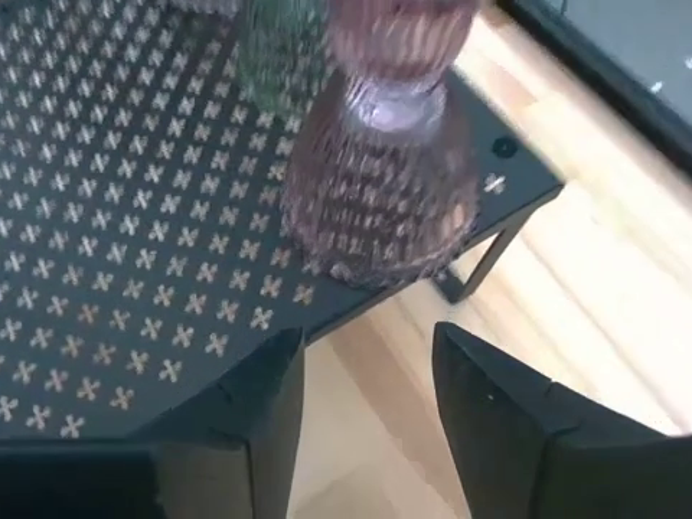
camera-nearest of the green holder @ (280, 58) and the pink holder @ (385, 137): The pink holder.
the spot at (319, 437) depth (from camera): 26 centimeters.
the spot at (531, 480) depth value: 6 centimeters.
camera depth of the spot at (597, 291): 31 centimeters.
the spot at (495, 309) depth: 30 centimeters.
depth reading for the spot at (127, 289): 16 centimeters.
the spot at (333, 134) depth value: 14 centimeters.
